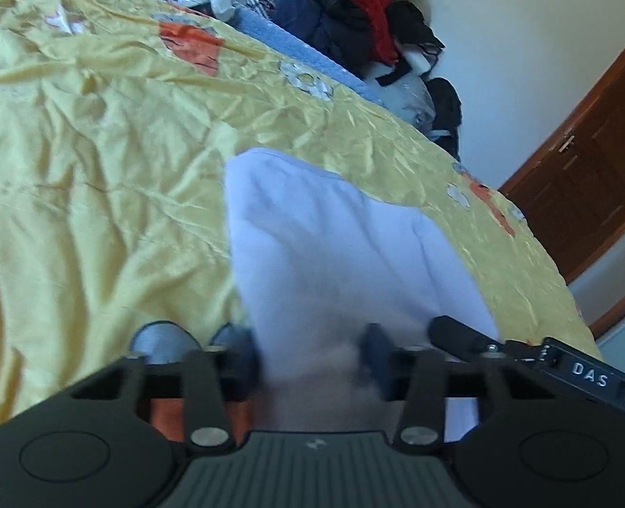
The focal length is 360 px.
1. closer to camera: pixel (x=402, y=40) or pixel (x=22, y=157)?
Pixel (x=22, y=157)
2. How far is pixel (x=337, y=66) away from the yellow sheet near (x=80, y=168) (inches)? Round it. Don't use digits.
Twenty-two inches
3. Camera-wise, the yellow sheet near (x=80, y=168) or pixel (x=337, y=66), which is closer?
The yellow sheet near (x=80, y=168)
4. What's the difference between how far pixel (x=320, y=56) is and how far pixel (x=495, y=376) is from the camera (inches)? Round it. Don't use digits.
Twenty inches
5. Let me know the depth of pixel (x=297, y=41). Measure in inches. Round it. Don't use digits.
Twenty-three inches
